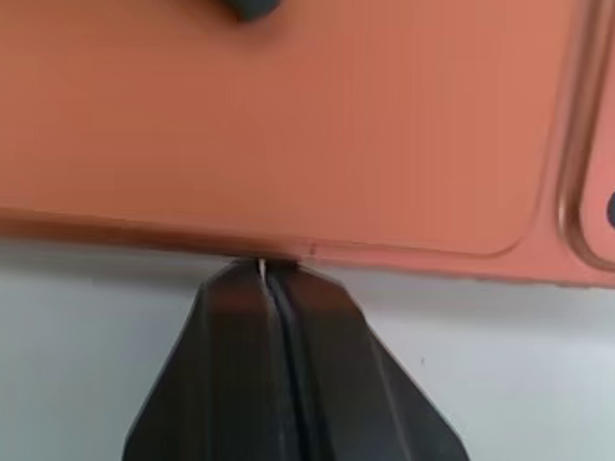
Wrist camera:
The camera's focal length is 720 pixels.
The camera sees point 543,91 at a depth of 0.115 metres.
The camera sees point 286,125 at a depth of 0.094 metres.
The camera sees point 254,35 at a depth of 0.091 metres.
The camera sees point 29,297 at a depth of 0.093 metres.
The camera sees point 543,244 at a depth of 0.118 metres.
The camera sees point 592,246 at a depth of 0.119 metres.
